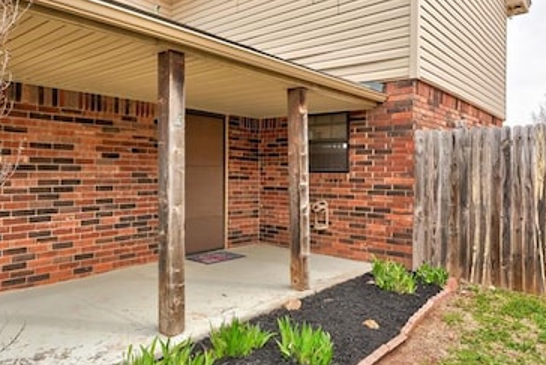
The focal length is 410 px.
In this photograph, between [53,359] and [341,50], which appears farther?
[341,50]

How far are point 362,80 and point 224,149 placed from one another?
2.54m

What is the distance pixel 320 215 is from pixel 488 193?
2299 mm

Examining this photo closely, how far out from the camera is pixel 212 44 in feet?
11.0

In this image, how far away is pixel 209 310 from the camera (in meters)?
4.04

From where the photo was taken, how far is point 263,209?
7988mm

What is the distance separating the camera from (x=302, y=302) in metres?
4.56

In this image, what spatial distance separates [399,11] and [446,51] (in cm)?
143

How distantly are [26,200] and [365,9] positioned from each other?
5.61m

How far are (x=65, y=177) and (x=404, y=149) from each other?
4.64m

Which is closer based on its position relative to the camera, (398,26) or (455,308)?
(455,308)

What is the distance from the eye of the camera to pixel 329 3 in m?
7.06

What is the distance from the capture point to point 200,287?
4.78 meters

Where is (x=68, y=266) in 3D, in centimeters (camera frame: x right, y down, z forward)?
(-255, 104, 481)

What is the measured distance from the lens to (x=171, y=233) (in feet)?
10.7

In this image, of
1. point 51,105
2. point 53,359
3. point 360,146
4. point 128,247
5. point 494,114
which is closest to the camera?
point 53,359

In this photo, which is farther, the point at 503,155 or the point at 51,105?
the point at 503,155

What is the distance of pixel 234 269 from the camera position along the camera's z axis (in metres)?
5.74

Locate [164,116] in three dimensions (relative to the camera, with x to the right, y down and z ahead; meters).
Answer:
(-0.90, -0.54, 3.25)

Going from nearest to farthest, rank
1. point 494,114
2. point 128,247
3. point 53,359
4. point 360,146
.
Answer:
1. point 53,359
2. point 128,247
3. point 360,146
4. point 494,114

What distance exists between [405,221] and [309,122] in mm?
2214

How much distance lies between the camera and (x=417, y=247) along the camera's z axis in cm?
619

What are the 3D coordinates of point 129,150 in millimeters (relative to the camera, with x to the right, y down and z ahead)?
(-2031, -444, 5552)
